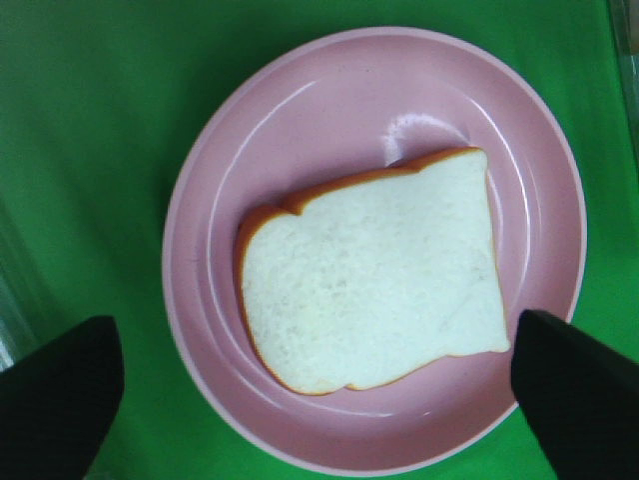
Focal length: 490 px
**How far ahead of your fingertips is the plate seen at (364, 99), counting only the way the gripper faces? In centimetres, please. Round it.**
~13 cm

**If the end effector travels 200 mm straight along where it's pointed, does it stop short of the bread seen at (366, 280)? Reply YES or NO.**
NO

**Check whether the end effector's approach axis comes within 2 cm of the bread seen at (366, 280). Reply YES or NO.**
NO

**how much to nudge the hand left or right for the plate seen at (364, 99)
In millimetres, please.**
24 mm to the right

